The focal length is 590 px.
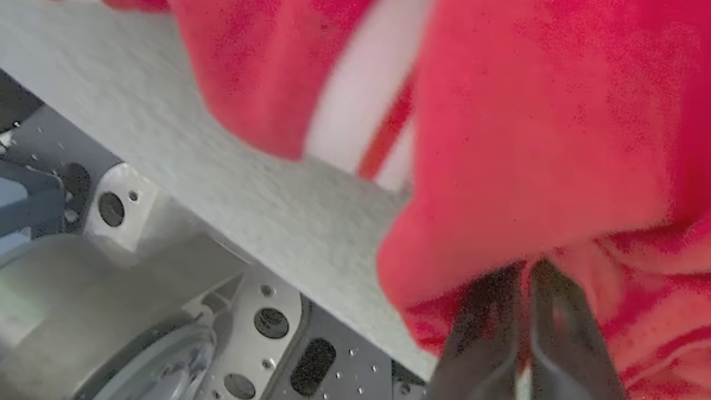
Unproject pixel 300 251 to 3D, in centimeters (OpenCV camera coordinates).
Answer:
(-1.3, 1.2, 15.3)

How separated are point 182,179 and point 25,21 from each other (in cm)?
5.3

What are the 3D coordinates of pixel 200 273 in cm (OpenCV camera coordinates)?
(-8.2, 3.9, 35.4)

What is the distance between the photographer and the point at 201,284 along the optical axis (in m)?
0.35

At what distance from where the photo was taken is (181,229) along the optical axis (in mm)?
376

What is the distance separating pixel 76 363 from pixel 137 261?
0.226 feet

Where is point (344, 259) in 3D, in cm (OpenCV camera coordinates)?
(-0.2, 1.4, 14.7)

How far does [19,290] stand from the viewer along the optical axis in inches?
12.36

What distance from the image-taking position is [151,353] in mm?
313

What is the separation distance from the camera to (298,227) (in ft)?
0.49

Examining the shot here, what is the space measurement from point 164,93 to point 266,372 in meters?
0.26

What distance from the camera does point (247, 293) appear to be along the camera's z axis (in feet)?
1.20

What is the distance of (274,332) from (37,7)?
247mm

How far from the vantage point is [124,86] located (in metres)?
0.15

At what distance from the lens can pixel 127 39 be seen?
5.81 inches

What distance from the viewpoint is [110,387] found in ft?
0.98
